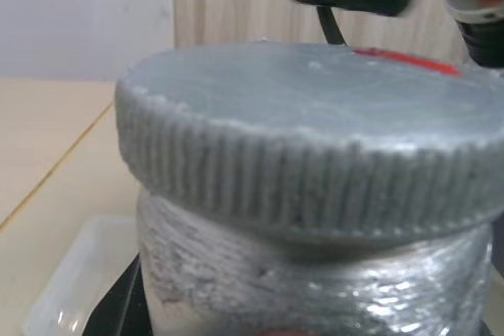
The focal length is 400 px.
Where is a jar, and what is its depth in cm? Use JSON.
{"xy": [328, 184], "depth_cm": 4.8}
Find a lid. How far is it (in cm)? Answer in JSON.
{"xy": [312, 141], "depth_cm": 4.6}
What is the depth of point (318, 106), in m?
0.055
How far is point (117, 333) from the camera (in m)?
0.063
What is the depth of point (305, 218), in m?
0.051
